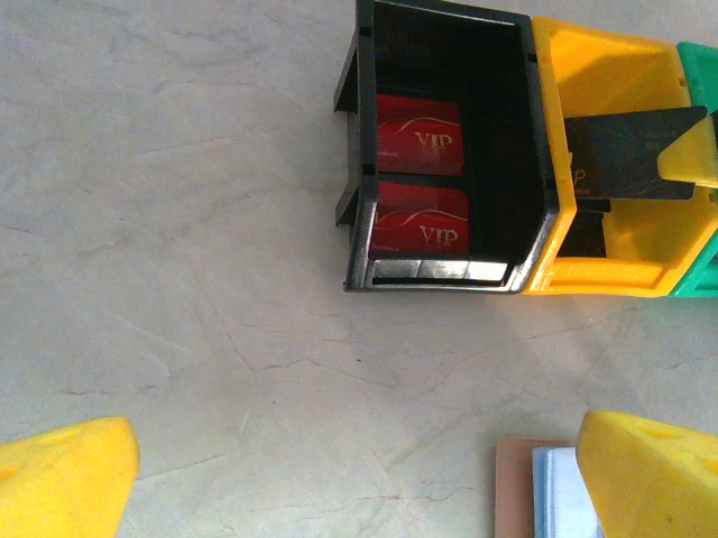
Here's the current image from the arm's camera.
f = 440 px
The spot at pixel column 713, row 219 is 0.08 meters above the table.
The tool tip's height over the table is 0.19 meters.
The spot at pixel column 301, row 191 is 0.00 meters above the table.
